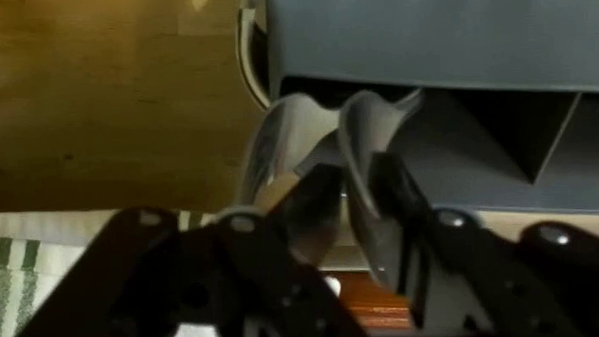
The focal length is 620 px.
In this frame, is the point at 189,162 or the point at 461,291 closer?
the point at 461,291

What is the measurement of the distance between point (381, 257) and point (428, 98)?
124mm

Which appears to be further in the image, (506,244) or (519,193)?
(519,193)

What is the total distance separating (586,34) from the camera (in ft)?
0.79

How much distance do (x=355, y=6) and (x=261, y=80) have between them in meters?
0.05

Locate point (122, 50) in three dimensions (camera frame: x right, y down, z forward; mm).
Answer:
(-103, -69, 349)

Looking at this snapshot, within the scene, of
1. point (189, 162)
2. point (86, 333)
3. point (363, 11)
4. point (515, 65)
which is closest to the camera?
point (86, 333)

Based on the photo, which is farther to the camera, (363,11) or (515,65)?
(363,11)

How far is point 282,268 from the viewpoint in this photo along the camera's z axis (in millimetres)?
110

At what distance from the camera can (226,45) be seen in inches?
13.94

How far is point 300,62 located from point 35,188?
29.3 cm

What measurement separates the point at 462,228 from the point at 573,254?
0.066ft

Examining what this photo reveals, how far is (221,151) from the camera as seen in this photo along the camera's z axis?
1.343 feet

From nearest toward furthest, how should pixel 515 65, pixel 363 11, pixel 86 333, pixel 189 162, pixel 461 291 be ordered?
pixel 86 333 → pixel 461 291 → pixel 515 65 → pixel 363 11 → pixel 189 162

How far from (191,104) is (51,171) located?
11.2cm

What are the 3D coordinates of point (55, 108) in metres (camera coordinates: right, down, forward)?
(-0.153, -0.037, 0.372)

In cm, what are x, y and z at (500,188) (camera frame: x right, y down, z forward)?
(7.3, 0.7, 23.7)

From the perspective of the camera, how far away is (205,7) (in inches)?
13.25

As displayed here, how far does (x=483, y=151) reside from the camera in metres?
0.25

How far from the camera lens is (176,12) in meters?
0.34

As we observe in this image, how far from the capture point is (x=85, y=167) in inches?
16.04

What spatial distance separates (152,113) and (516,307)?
316mm

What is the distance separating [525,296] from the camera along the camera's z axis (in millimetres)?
102
